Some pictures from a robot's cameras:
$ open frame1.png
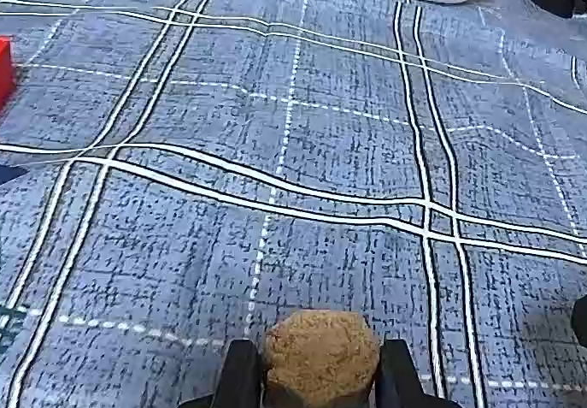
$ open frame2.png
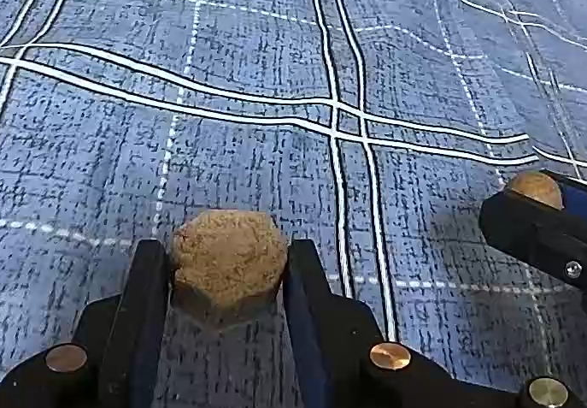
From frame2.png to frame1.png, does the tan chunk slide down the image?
yes
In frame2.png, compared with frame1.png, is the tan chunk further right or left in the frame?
left
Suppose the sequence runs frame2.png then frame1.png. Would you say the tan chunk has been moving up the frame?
no
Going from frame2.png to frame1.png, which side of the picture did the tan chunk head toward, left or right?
right
